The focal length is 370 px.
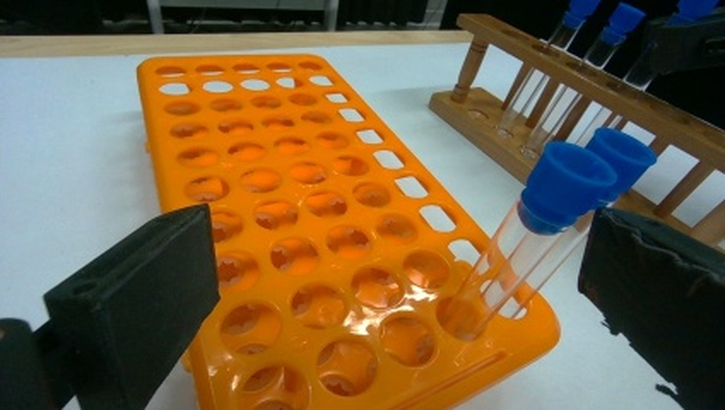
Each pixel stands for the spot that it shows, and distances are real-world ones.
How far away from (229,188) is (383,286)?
7.7 cm

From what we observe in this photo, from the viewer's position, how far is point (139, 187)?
21.5cm

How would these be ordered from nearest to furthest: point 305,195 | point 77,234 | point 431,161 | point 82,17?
point 305,195 < point 77,234 < point 431,161 < point 82,17

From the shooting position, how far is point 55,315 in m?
0.05

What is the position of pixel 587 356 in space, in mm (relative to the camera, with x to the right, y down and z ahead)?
(114, 76, 186)

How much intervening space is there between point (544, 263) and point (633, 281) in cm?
4.5

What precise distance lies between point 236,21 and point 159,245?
228.5 centimetres

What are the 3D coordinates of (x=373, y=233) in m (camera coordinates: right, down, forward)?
(0.005, 0.011, 0.154)

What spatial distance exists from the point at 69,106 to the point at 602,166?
318 mm

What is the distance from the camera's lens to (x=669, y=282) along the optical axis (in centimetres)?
6.5

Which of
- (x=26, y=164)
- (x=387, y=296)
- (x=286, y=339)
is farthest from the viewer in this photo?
(x=26, y=164)

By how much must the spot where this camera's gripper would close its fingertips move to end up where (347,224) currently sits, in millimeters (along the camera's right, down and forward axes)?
(-16, 0, 42)

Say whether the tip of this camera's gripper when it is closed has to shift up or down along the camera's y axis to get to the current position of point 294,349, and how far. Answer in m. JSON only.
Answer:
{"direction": "down", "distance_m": 0.036}

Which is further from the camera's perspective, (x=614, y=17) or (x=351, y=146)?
(x=614, y=17)

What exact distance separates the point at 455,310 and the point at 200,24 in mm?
2192

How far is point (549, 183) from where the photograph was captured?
84mm

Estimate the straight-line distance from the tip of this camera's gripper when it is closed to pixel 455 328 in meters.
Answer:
0.04

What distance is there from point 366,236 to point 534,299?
6.9 cm

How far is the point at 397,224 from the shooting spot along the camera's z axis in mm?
164

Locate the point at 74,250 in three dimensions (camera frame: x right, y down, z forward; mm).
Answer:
(-139, 21, 178)

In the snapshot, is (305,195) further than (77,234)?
No

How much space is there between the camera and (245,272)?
133mm

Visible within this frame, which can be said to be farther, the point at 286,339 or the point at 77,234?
the point at 77,234

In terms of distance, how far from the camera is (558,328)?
0.14m

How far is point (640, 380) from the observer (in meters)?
0.18

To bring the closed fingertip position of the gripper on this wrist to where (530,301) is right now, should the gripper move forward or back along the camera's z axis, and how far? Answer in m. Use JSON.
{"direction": "forward", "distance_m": 0.024}

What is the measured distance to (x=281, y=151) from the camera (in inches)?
7.40
